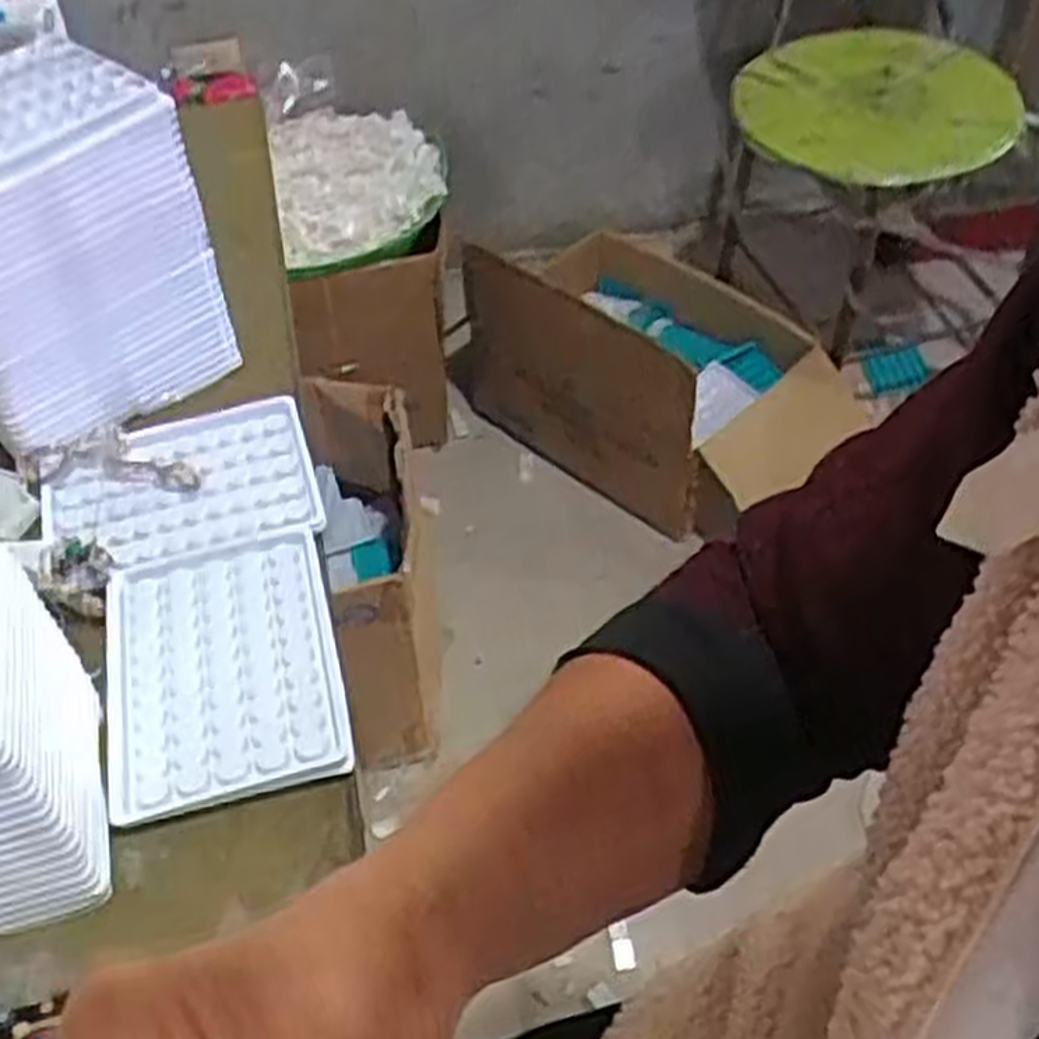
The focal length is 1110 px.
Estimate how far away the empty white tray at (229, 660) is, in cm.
47.5
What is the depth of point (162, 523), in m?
0.548
